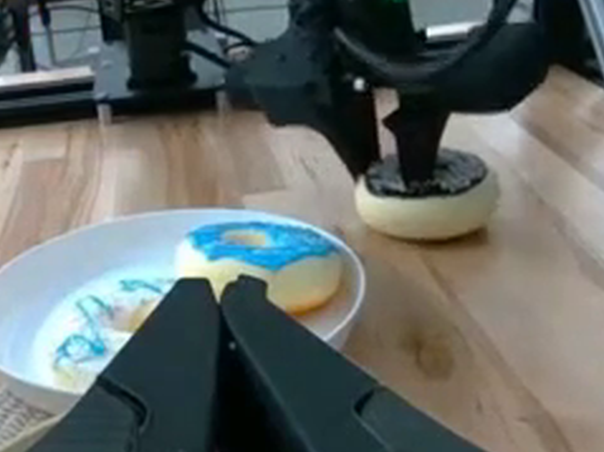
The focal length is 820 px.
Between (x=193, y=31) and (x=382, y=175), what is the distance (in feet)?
1.083

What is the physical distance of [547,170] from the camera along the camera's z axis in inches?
23.11

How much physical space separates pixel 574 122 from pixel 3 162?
17.71 inches

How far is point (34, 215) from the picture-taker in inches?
21.77

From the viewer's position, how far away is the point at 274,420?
7.4cm

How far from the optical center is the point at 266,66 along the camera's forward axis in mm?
451

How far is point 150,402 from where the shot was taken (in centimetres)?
7.0

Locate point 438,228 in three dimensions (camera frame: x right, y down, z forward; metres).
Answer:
(0.074, 0.001, 0.484)

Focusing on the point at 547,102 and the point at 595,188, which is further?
the point at 547,102

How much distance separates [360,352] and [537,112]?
0.353 m

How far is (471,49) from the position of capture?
1.403 feet

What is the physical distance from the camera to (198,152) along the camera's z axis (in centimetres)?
64.8

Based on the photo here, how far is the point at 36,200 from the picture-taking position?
57.5 centimetres

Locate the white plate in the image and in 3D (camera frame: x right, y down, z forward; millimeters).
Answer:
[18,306], at (-150, 43, 419)

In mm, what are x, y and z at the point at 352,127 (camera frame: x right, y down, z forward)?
(28, -59, 502)

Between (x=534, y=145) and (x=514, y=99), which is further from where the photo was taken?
(x=534, y=145)

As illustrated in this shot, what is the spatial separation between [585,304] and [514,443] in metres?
0.116

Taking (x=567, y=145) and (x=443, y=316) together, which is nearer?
(x=443, y=316)
